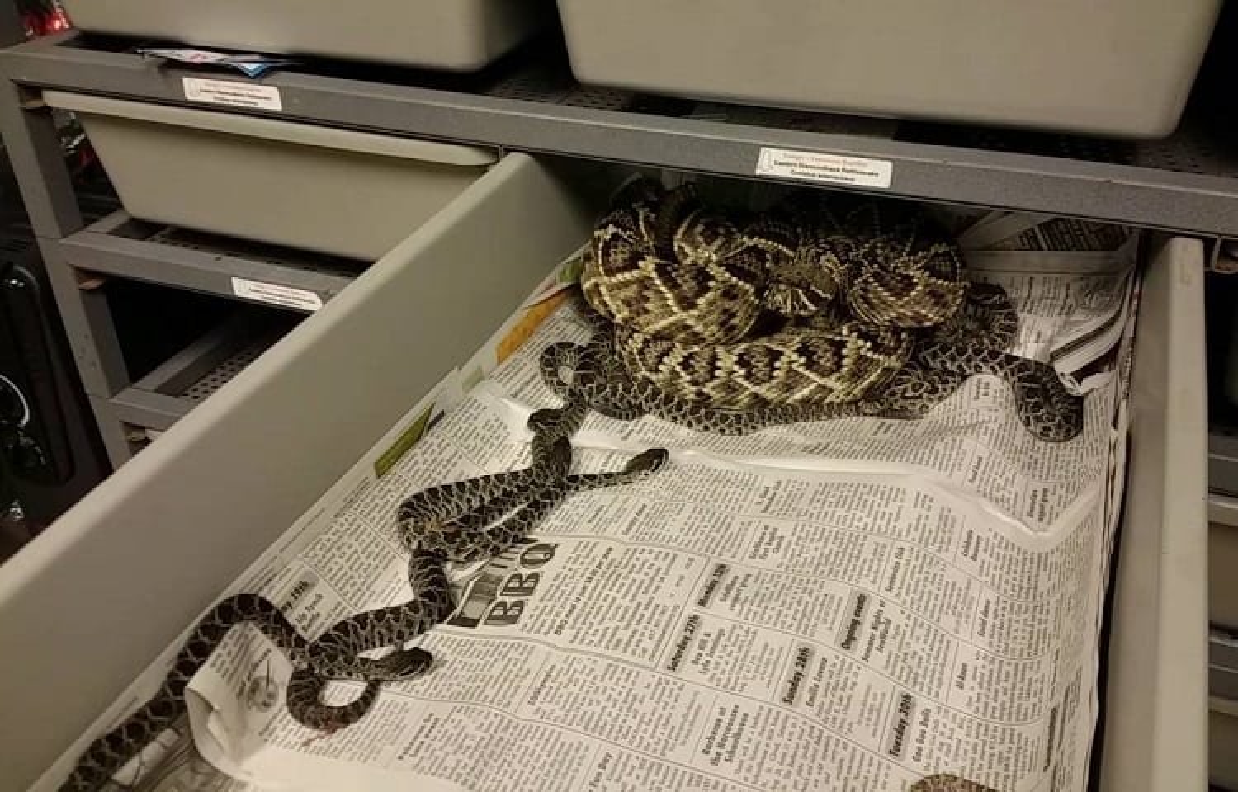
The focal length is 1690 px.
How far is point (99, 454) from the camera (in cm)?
176.4
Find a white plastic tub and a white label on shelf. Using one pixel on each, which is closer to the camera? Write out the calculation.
White plastic tub: at (271, 174), depth ≈ 146.1 cm
White label on shelf: at (826, 169), depth ≈ 126.1 cm
Comparison: 126.1 < 146.1
Closer to the camera: white label on shelf
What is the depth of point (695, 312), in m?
1.38
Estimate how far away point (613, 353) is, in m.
1.43
